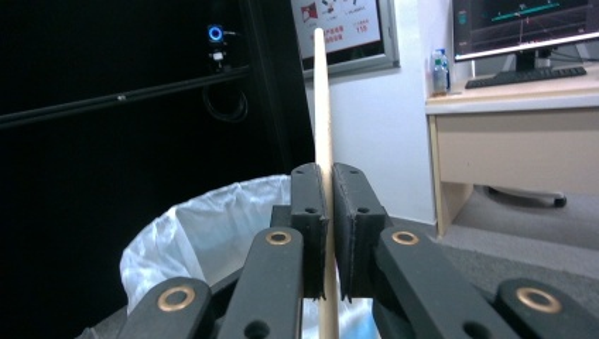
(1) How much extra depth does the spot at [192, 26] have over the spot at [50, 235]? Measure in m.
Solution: 0.30
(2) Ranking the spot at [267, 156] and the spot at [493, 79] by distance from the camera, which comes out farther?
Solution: spot at [267, 156]
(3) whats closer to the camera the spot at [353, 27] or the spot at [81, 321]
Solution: spot at [81, 321]
